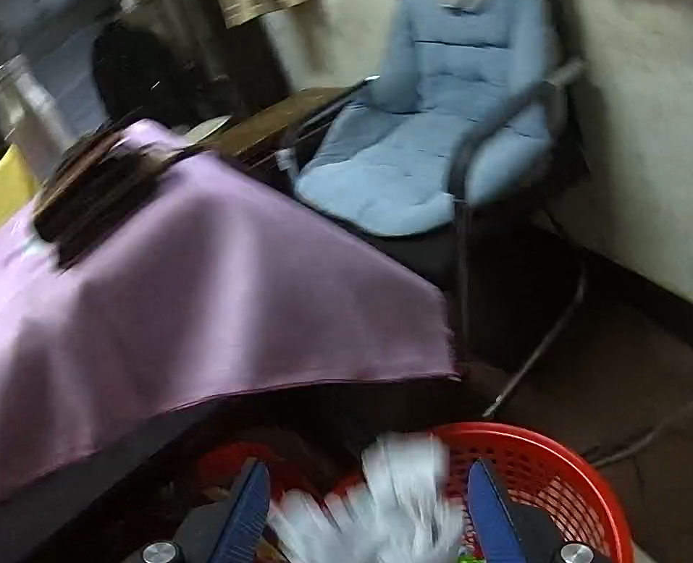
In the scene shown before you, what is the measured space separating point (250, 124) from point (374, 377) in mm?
1618

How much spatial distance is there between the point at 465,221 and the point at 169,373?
0.46 metres

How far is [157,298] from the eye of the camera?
0.712ft

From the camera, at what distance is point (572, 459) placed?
0.23m

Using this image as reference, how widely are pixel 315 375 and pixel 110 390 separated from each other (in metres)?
0.11

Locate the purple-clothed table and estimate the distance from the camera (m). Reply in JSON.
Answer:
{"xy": [195, 296], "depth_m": 0.222}

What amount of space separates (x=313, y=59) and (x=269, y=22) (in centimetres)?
37.1

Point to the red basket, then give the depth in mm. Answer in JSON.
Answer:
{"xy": [550, 478], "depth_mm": 252}

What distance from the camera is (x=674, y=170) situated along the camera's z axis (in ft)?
2.15

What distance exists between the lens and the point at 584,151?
31.34 inches

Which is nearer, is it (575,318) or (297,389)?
(297,389)

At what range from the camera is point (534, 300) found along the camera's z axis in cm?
109.5

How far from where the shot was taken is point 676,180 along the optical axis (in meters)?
0.66

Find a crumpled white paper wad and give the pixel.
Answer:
(384, 536)

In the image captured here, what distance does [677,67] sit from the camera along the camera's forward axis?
20.91 inches

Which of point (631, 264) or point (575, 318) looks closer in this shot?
point (631, 264)

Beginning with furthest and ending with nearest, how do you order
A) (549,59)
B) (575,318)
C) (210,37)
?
(210,37), (575,318), (549,59)

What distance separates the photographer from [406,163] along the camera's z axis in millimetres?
869

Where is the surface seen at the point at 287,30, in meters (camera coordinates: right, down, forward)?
(-0.251, -1.057, 1.634)

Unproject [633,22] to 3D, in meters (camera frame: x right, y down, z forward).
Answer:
(0.472, -0.475, 0.553)
